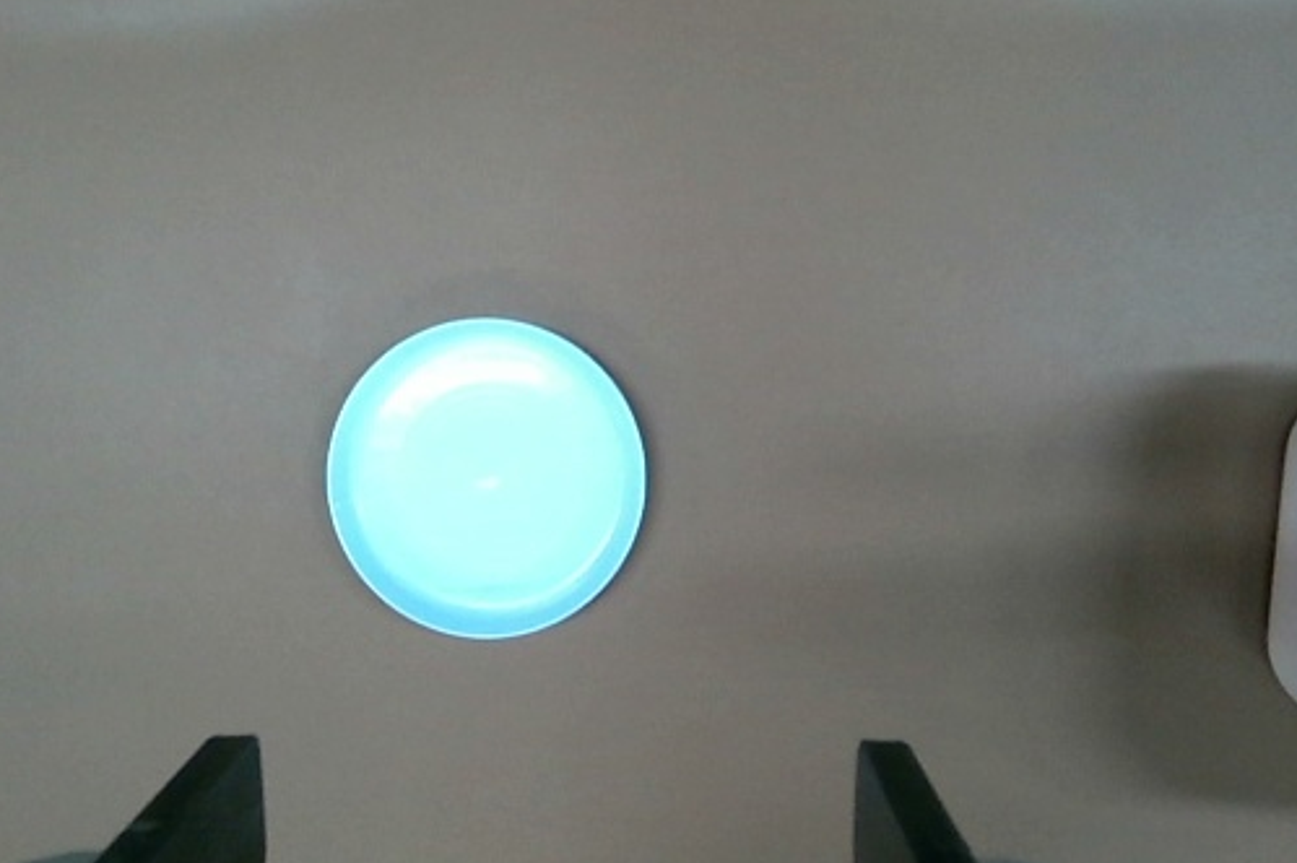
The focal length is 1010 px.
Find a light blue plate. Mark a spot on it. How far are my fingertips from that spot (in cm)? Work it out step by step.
Where the fingertips would meet: pixel (558, 797), depth ≈ 16.4 cm
Light blue plate: pixel (489, 471), depth ≈ 59.4 cm
Forward = object depth − fingertip depth = 59.4 − 16.4 = 43.0 cm
Right of the fingertips ≈ -6.7 cm
Down from the fingertips ≈ -3.0 cm
Straight-line distance = √(forward² + right² + down²) = √(43.0² + (-6.7)² + (-3.0)²) = 43.6 cm
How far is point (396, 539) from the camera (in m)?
0.598
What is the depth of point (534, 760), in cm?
60.4
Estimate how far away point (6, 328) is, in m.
0.611
